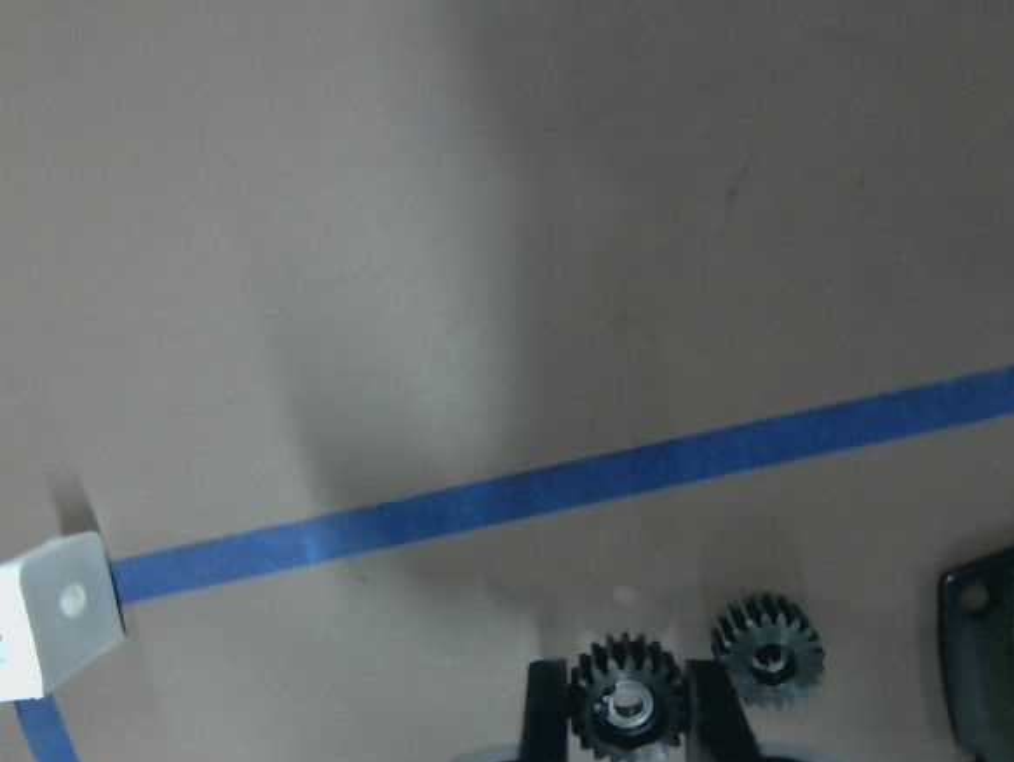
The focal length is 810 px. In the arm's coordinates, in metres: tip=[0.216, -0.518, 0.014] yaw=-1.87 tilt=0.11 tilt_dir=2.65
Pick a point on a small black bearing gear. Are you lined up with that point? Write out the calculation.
Small black bearing gear: pixel (628, 719)
Where the gripper would land: (624, 710)
Offset right in the image ≈ -0.001 m
Offset up in the image ≈ 0.007 m
Image right, in the arm's axes = (cos(yaw), sin(yaw)) = (cos(-1.87), sin(-1.87)) = (-0.295, -0.956)
Image up, in the arm's axes = (-sin(yaw), cos(yaw)) = (0.956, -0.295)
Move = offset right × image right + offset up × image up = -0.001 × (-0.295, -0.956) + 0.007 × (0.956, -0.295) = (0.007, -0.001) m
Goal = tip + move = (0.216, -0.518) + (0.007, -0.001) = (0.223, -0.519) m
Length of the move = √(0.007² + (-0.001)²) = 0.007 m
Lined up (within 0.02 m)? 0.007 < 0.02, so yes
